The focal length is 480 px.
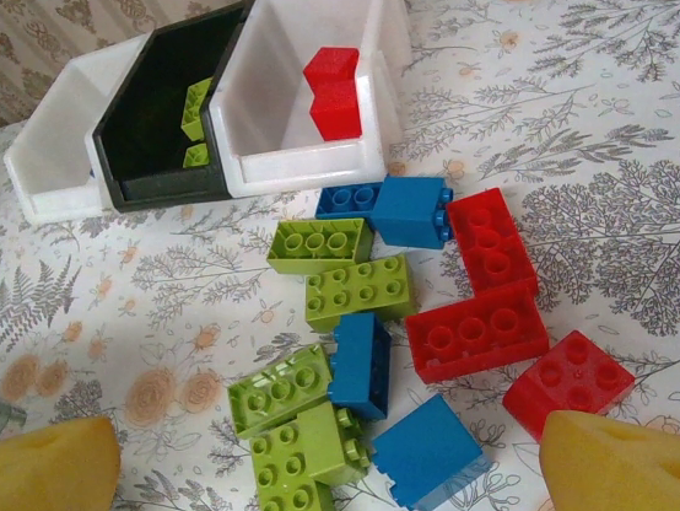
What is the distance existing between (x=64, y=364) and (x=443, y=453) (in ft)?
1.016

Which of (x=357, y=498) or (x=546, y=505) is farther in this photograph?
(x=357, y=498)

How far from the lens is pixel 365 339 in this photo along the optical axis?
0.248 metres

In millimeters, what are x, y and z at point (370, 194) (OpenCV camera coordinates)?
(20, -40, 318)

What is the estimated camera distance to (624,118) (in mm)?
299

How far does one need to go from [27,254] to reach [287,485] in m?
0.398

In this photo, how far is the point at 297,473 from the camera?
232mm

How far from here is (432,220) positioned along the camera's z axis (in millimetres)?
274

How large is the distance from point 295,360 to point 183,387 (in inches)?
3.49

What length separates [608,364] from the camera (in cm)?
21.0

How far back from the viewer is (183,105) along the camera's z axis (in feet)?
1.547

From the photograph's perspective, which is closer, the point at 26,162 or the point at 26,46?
the point at 26,162

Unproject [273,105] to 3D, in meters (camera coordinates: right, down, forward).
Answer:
(-0.056, -0.125, 0.398)

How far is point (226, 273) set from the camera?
0.355 m

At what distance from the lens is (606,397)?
0.206 metres

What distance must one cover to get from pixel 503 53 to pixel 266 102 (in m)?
0.189

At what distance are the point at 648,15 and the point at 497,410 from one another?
0.971ft

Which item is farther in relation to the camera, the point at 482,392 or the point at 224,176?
the point at 224,176

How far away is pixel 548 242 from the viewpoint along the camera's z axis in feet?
0.897

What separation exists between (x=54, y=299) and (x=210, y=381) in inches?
8.20

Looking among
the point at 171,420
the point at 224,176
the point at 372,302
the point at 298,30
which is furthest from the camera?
the point at 298,30

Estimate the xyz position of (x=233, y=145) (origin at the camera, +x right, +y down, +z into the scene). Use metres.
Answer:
(-0.077, -0.079, 0.344)

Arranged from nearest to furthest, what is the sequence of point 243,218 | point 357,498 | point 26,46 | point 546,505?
point 546,505
point 357,498
point 243,218
point 26,46
